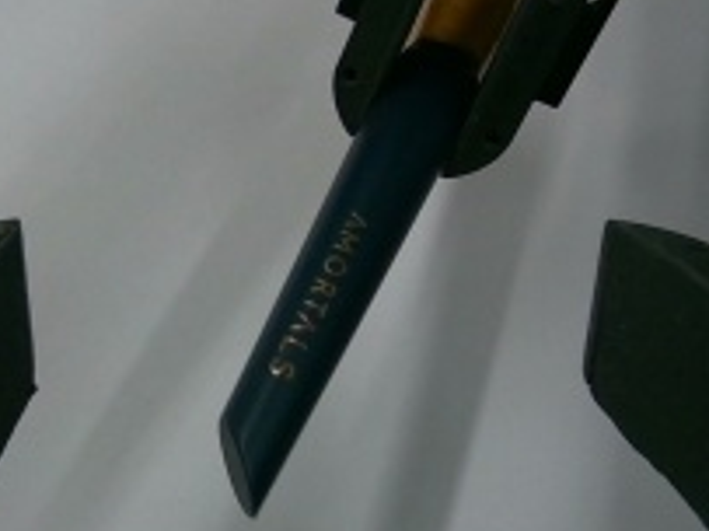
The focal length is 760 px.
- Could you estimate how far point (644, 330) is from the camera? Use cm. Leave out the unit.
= 9.7
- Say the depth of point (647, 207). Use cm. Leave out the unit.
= 23.0
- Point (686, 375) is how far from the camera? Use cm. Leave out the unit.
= 9.0
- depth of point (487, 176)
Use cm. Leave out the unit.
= 23.0
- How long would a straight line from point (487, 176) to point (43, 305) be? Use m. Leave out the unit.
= 0.131
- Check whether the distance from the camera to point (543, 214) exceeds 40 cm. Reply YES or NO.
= NO.
